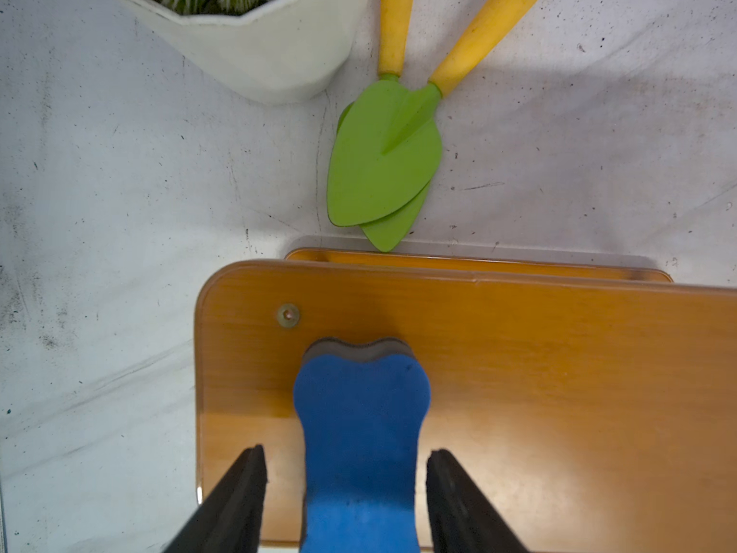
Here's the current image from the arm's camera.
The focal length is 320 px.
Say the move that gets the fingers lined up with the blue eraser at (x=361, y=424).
0.1 inches to the right and 0.6 inches up to line up with the blue eraser.
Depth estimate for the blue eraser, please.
Somewhere near 3.5 inches.
